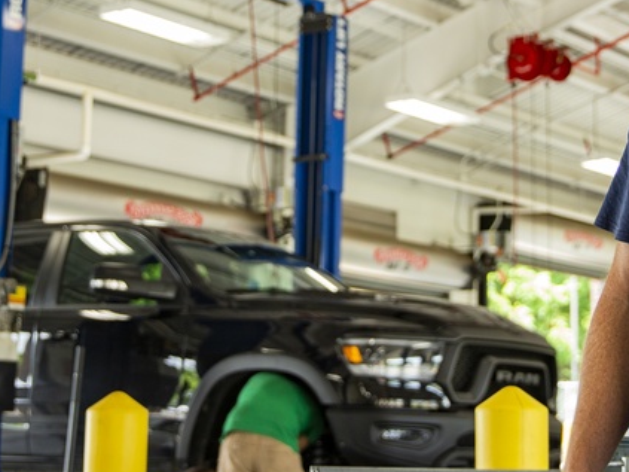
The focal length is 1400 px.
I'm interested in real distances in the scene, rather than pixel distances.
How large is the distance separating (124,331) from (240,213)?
8.85 meters

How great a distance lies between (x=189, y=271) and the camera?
670 cm

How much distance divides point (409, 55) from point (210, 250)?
882 centimetres

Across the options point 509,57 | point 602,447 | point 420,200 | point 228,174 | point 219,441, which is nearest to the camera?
point 602,447

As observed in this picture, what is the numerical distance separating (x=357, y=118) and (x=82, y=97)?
3.37 m

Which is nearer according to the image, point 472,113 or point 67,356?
point 67,356

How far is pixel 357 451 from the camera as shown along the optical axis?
6.21m

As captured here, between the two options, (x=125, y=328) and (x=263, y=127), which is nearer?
(x=125, y=328)

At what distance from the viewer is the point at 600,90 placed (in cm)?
1797

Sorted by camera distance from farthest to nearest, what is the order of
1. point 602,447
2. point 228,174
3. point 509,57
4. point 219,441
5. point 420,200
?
point 420,200 → point 228,174 → point 509,57 → point 219,441 → point 602,447

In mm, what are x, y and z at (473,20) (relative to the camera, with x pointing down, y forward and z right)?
(-2284, 14655, 1679)

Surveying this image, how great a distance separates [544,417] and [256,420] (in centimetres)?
232

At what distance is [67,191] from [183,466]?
23.1ft

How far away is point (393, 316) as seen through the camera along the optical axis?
21.0 feet

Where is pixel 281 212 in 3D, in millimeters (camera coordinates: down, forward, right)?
(-259, 15236, -348)

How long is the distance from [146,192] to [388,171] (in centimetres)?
509

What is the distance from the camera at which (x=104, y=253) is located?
275 inches

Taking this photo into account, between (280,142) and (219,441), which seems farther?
(280,142)

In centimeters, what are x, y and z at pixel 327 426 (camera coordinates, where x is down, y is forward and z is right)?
(85, 632, 6)

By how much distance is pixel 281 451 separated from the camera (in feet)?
19.1

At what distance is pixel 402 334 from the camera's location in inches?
248

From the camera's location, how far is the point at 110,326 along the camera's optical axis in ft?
22.1

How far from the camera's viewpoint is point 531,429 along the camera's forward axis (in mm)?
3678
